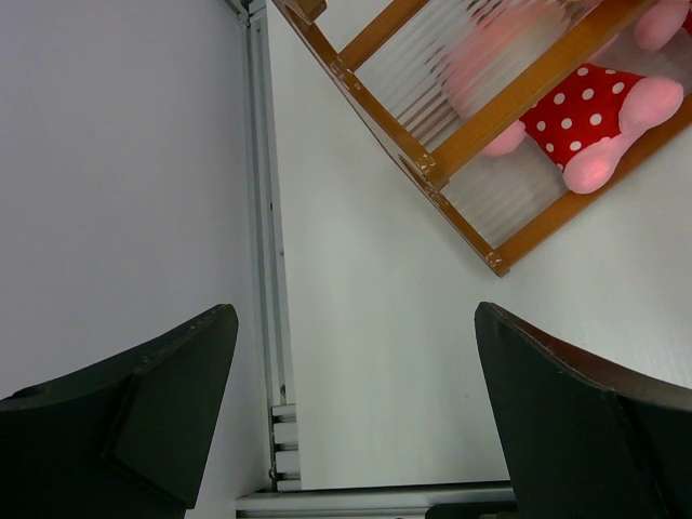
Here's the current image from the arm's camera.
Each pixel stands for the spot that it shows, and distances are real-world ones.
line length the spot at pixel [420, 357] to the spot at pixel [50, 386] ... 14.1 inches.
the spot at pixel [420, 357] or the spot at pixel [50, 386] in front ... The spot at pixel [50, 386].
the spot at pixel [197, 411] observed depth ... 4.5 inches.
the spot at pixel [118, 361] camera depth ... 3.7 inches.
